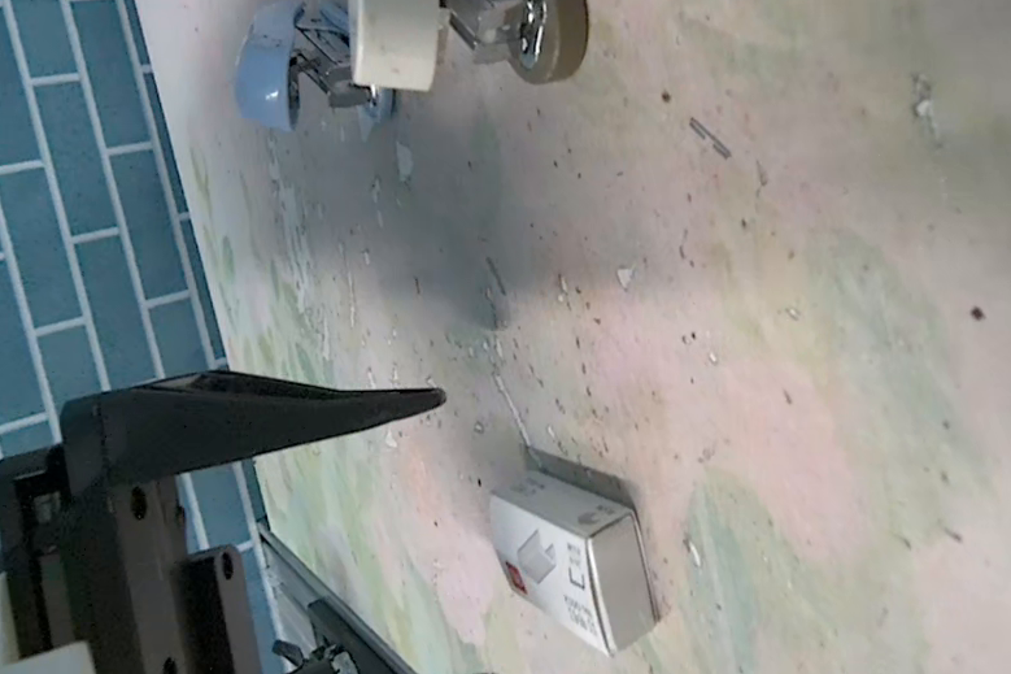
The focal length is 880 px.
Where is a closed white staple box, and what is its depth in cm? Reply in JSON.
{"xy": [575, 564], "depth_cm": 22.3}
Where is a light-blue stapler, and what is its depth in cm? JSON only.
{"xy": [270, 83], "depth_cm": 27.5}
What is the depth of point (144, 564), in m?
0.20
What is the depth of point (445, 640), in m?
0.39
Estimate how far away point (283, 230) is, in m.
0.47
